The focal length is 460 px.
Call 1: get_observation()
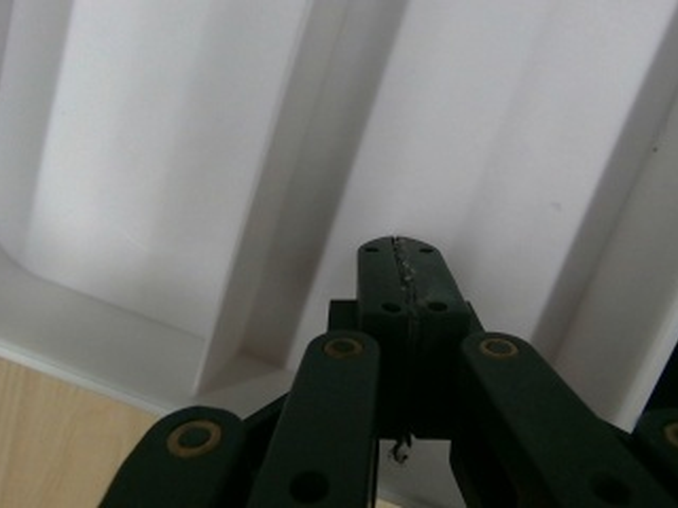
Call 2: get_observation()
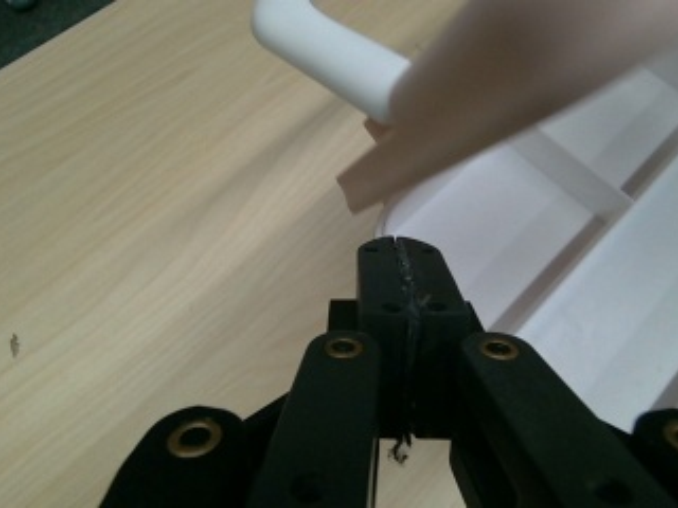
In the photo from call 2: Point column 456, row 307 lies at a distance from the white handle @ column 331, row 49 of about 96 millimetres.
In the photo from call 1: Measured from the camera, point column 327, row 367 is 70 millimetres away.
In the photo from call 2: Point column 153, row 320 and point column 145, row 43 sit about 254 millimetres from each other.
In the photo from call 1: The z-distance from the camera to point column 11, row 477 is 262 millimetres.
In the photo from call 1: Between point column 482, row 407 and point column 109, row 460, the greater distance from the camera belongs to point column 109, row 460.
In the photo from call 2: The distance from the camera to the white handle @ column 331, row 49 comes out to 141 millimetres.
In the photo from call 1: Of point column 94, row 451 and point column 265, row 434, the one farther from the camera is point column 94, row 451.
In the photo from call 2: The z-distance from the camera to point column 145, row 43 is 410 millimetres.
